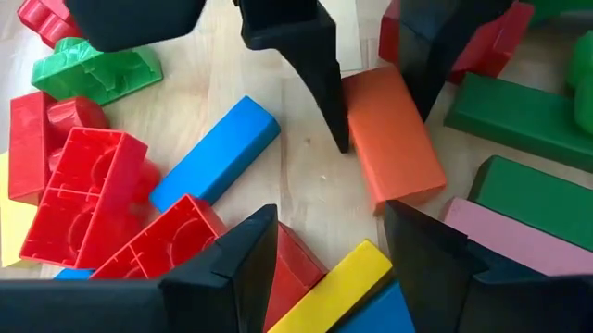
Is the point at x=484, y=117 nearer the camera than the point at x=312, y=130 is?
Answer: yep
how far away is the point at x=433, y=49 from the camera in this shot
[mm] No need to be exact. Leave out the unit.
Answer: 110
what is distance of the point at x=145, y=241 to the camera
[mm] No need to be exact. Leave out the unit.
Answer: 122
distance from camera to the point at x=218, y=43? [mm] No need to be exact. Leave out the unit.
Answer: 196
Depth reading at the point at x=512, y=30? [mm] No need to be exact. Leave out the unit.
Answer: 129
